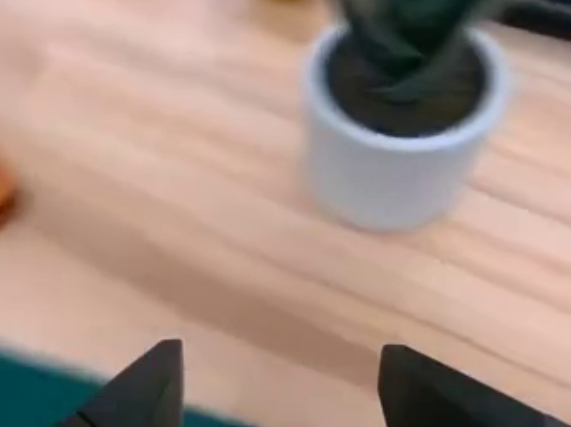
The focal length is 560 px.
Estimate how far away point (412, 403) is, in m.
0.09
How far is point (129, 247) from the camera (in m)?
0.33
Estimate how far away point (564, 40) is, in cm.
36.0
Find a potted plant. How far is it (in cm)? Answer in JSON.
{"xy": [407, 88], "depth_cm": 24.7}
